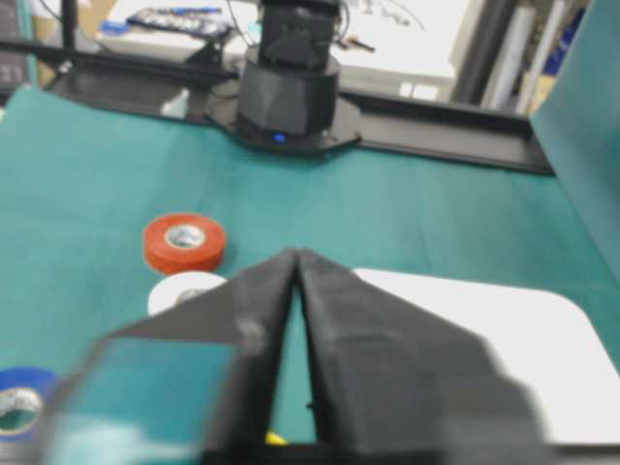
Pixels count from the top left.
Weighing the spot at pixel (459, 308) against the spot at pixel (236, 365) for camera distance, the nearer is the spot at pixel (236, 365).
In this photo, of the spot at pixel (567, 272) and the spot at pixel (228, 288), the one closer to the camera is the spot at pixel (228, 288).
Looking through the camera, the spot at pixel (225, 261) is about 58.3 centimeters away.
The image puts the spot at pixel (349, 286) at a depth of 11.7 centimeters.
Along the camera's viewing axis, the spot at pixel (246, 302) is 10.7 centimeters out.
